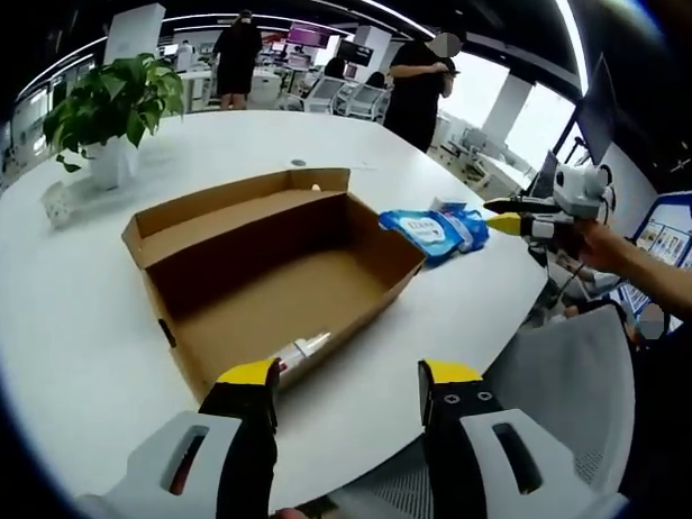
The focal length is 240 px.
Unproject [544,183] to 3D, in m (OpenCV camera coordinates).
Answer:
(0.842, -0.324, 0.710)

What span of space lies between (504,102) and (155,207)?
564.1 centimetres

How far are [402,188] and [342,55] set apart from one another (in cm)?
357.3

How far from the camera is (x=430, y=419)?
0.229 feet

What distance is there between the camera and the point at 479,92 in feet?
11.841

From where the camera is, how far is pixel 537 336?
31.3 centimetres

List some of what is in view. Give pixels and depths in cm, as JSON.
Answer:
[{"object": "open shoe box", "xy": [270, 276], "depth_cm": 31.1}]

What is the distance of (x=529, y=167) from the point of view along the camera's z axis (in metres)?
3.350

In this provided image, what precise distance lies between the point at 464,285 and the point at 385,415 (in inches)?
11.67

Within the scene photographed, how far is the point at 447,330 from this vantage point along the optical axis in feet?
1.098

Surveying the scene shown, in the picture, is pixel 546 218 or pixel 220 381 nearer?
pixel 220 381

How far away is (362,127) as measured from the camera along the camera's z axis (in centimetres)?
101.4

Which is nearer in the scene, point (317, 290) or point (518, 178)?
point (317, 290)

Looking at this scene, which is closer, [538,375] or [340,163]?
[538,375]

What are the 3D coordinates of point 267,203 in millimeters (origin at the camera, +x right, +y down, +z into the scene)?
(-115, -82, 331)

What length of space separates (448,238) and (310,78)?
151.09 inches

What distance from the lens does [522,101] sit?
9.727ft

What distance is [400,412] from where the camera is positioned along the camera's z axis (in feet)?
0.758
